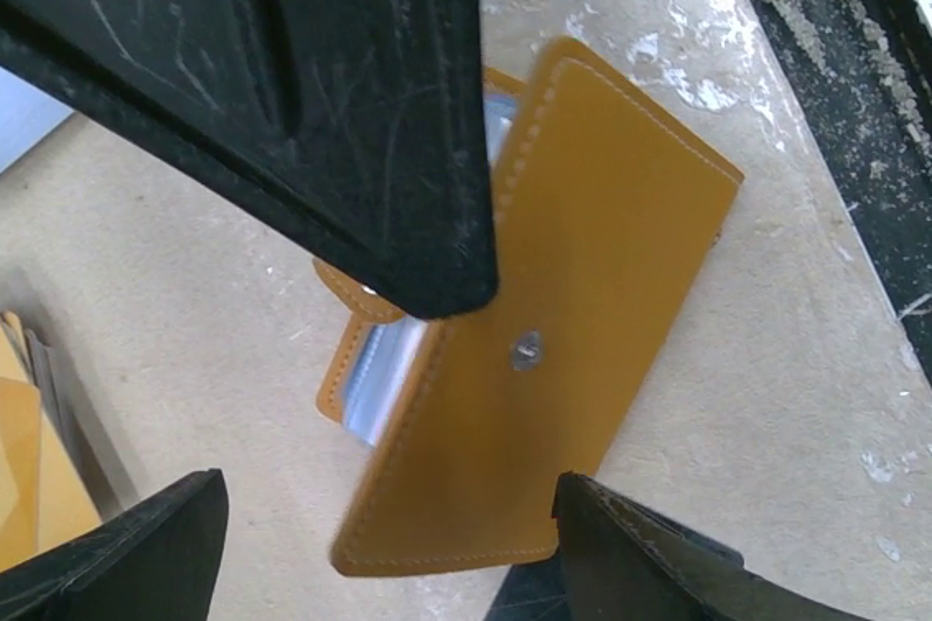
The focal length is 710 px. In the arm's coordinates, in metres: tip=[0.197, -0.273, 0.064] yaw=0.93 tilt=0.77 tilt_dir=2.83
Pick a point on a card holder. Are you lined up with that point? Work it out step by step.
Card holder: at (465, 522)
Where the gripper would land if lowered straight down: (387, 493)
Error right in the picture ~ 0.016 m
Error up in the picture ~ -0.006 m
Picture right, in the arm's axes = (cos(yaw), sin(yaw)) = (cos(0.93), sin(0.93)) = (0.598, 0.802)
Picture up, in the arm's axes = (-sin(yaw), cos(yaw)) = (-0.802, 0.598)
Move = error right * picture right + error up * picture up = 0.016 * (0.598, 0.802) + (-0.006) * (-0.802, 0.598) = (0.014, 0.009) m
Target = tip + move = (0.197, -0.273) + (0.014, 0.009) = (0.211, -0.264) m
Length of the move = sqrt(0.014**2 + 0.009**2) = 0.017 m
Lined up (within 0.02 m)? 0.017 < 0.02, so yes
